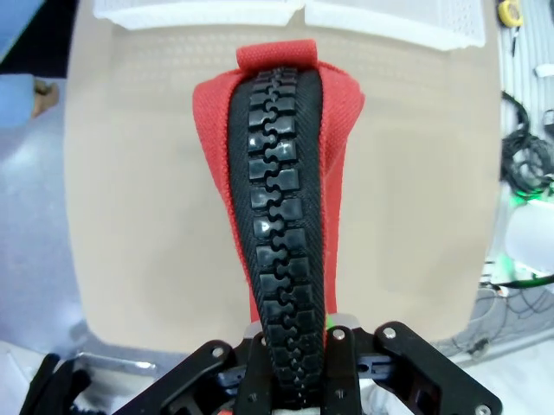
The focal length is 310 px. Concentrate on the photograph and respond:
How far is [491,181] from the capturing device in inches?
15.19

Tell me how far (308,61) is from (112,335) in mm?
449

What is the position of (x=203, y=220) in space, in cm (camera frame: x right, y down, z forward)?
(-8.9, 0.8, 36.6)

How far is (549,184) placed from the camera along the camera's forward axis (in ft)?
1.56

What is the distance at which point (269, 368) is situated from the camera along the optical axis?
0.299ft

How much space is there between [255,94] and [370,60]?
1.048ft

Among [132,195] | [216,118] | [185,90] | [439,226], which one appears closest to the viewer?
[216,118]

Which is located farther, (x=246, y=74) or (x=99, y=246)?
(x=99, y=246)

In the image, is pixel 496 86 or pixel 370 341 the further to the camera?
pixel 496 86

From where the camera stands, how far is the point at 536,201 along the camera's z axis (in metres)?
0.50

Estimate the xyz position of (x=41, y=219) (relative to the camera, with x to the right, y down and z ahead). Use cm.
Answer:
(-115.8, 3.1, 123.1)

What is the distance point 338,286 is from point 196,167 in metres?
0.23

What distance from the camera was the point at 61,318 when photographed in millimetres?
1353

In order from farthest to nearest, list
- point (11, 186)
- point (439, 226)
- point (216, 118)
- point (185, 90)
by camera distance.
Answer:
point (11, 186)
point (439, 226)
point (185, 90)
point (216, 118)

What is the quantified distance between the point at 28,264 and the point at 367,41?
5.858 ft

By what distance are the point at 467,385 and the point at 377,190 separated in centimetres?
32.0

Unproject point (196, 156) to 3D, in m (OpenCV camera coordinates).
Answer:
(-0.095, -0.065, 0.348)

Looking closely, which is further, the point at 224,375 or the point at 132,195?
the point at 132,195

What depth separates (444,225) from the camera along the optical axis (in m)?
0.39

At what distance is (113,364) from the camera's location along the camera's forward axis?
140.4 centimetres

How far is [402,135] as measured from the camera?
14.25 inches

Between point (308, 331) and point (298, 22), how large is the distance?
352 mm

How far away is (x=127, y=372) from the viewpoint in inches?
55.84
